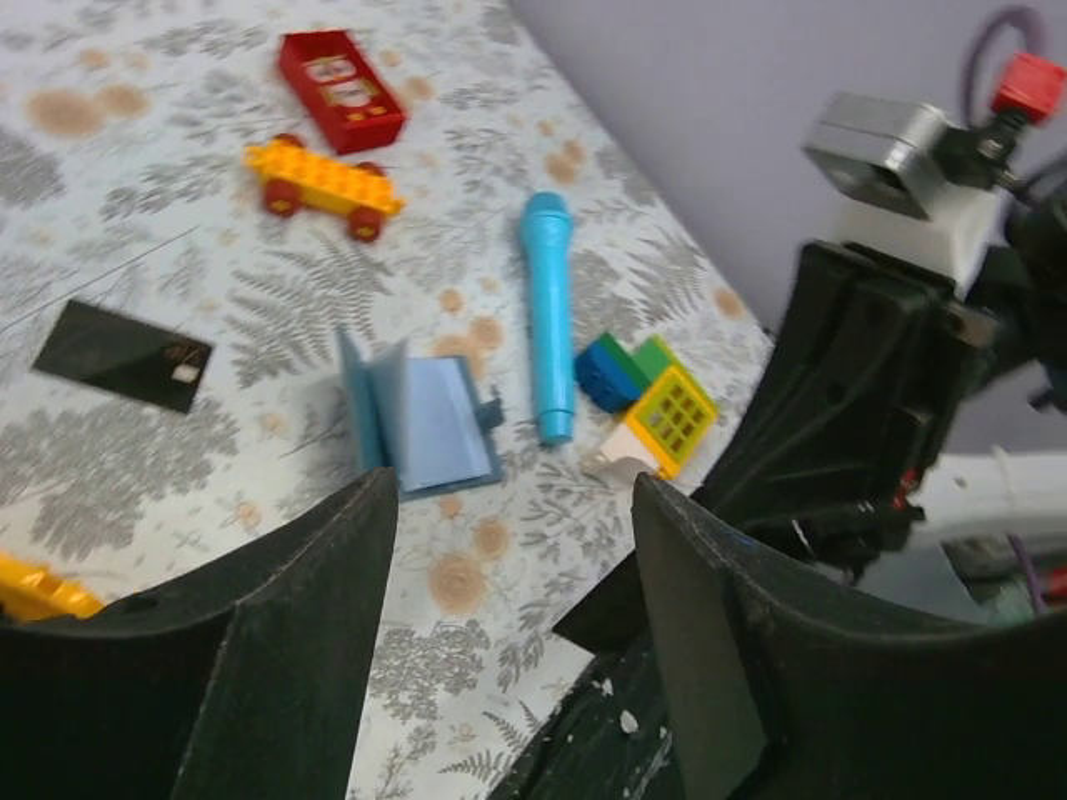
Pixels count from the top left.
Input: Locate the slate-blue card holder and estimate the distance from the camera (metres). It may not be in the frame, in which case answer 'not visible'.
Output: (425, 419), 0.474 m
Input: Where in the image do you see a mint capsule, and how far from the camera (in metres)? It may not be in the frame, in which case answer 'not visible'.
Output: not visible
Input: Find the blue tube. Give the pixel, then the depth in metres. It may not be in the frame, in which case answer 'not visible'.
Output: (549, 307), 0.549 m
